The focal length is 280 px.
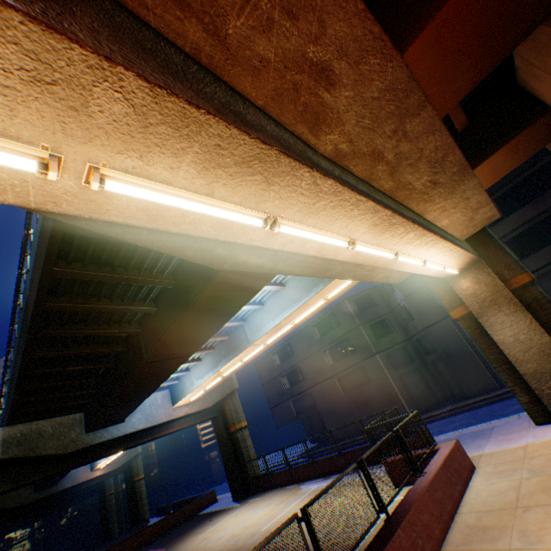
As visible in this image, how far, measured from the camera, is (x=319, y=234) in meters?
4.81

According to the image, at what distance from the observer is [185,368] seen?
743 inches

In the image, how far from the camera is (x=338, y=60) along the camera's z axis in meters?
3.22

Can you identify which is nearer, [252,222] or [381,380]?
[252,222]

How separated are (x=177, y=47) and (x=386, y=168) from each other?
3.75 metres

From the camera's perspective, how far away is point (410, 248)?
23.8 ft

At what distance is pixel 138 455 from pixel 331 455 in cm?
3532

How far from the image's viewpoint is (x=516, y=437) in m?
10.1

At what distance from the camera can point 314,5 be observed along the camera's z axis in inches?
111

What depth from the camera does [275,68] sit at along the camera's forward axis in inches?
125

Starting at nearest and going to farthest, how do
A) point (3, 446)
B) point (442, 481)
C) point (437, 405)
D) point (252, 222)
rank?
point (252, 222) → point (442, 481) → point (3, 446) → point (437, 405)

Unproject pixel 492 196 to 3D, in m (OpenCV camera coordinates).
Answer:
(16.03, -5.81, 20.31)

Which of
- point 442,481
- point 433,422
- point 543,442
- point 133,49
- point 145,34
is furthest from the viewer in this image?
point 433,422

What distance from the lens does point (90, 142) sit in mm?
2225

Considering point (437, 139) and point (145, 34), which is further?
point (437, 139)

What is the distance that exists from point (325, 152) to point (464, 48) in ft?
10.1

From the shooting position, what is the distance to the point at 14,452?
1434cm

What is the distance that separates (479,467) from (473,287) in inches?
256

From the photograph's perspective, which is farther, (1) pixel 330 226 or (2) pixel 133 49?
(1) pixel 330 226

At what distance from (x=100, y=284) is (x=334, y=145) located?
8.21 m

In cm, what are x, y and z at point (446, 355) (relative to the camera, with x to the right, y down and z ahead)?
(1355, 631, 2184)

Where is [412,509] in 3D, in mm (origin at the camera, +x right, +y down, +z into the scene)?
(3248, 5528, 6516)

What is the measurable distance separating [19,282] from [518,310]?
19.6m
